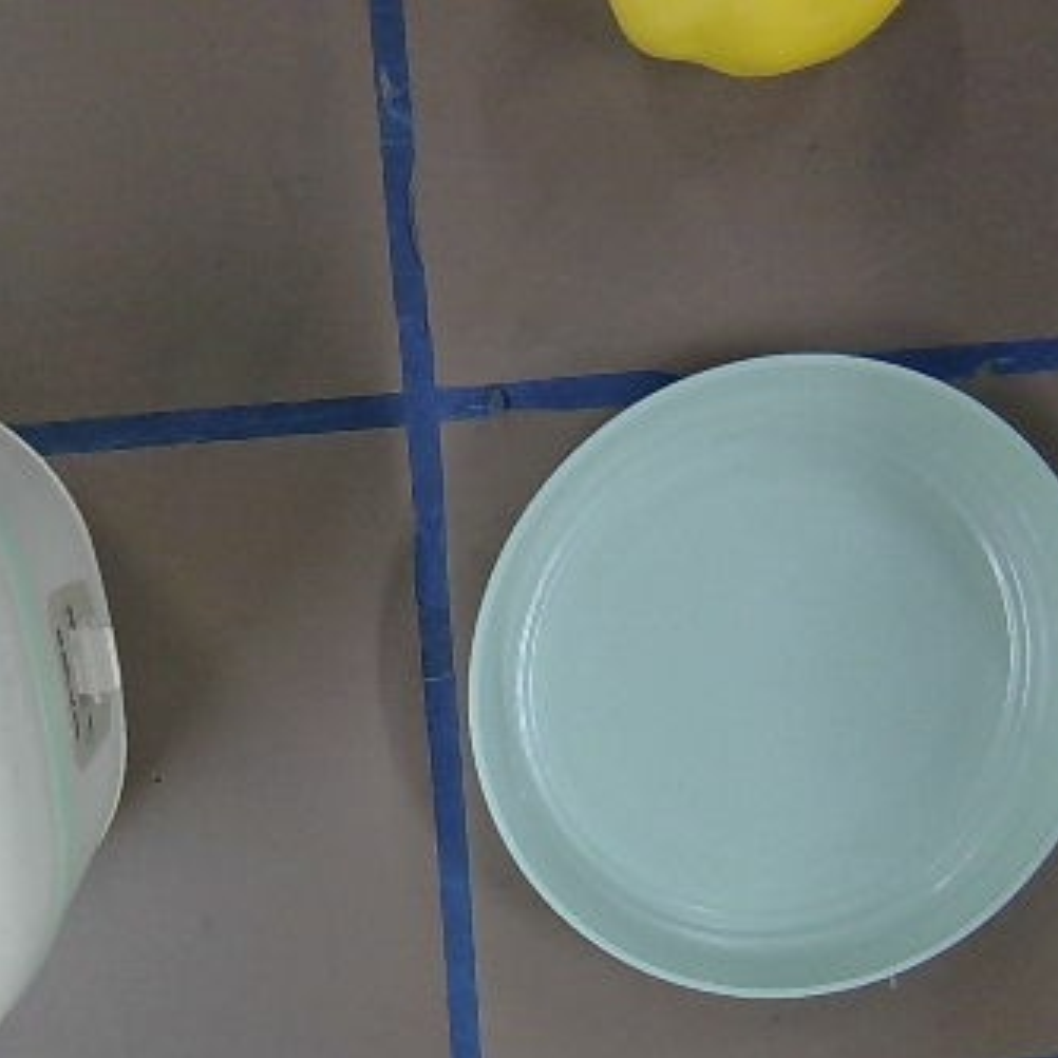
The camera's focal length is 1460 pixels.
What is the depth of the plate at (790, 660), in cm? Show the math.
True size ~ 20.1 cm
Edges: (790, 356), (790, 996)
Size in the image = 996 - 356 = 640 px
Depth = focal length * true size / size in the image = 1460 * 20.1 / 640 = 45.9 cm
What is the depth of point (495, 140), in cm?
43.6
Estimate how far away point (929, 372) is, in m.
0.455
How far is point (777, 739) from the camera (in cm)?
46.9
